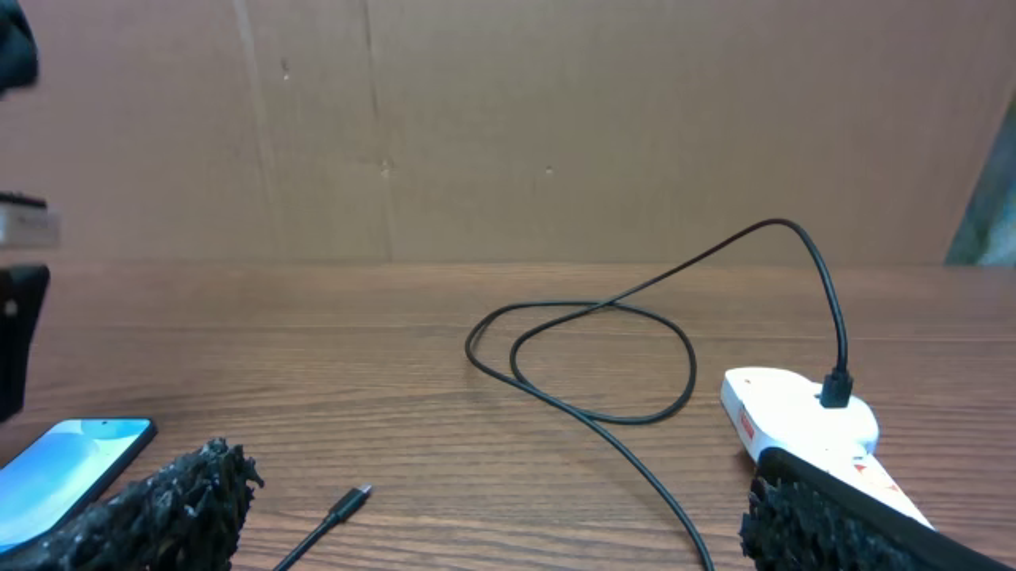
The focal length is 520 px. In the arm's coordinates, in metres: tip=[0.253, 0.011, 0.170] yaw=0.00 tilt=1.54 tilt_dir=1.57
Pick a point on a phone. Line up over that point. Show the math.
Phone: at (57, 476)
Where the gripper would land: below the picture
Error right in the picture ~ -0.289 m
Error up in the picture ~ 0.164 m
Picture right, in the arm's axes = (cos(yaw), sin(yaw)) = (cos(0.00), sin(0.00)) = (1.000, 0.000)
Picture up, in the arm's axes = (-sin(yaw), cos(yaw)) = (0.000, 1.000)
Move = error right * picture right + error up * picture up = -0.289 * (1.000, 0.000) + 0.164 * (0.000, 1.000) = (-0.289, 0.164) m
New position = tip + move = (0.253, 0.011) + (-0.289, 0.164) = (-0.036, 0.175) m
Length of the move = sqrt((-0.289)**2 + 0.164**2) = 0.332 m
Lined up before the move (within 0.02 m)? 0.332 >= 0.02, so no
